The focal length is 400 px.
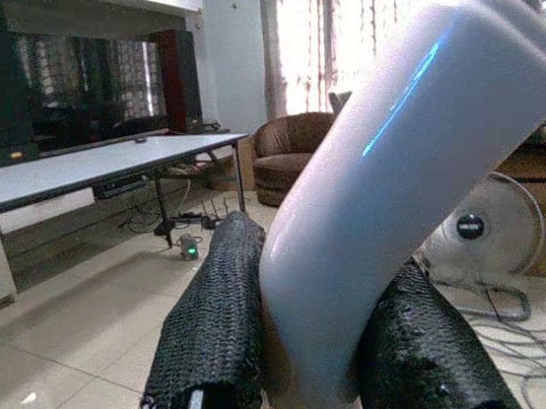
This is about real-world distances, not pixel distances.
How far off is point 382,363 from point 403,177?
1.12 inches

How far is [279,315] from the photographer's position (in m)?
0.069

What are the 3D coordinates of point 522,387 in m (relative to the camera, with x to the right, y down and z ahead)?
(0.647, 0.475, 1.047)

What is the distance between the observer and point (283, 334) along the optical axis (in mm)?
70

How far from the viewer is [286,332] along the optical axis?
0.228ft

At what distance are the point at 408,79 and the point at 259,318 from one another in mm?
45

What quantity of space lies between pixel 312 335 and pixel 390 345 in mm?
13

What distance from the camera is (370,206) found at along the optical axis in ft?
0.201

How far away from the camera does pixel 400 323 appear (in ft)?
0.203

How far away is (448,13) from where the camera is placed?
6.1cm

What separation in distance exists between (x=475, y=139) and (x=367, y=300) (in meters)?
0.030

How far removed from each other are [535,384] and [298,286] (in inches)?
50.44

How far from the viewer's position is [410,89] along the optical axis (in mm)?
61

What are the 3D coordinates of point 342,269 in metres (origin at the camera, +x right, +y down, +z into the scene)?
(0.011, 0.010, 0.063)

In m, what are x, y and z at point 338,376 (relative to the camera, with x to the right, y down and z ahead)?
(0.012, 0.031, 0.072)

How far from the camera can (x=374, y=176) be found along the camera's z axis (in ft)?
0.202

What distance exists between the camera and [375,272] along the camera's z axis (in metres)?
0.063
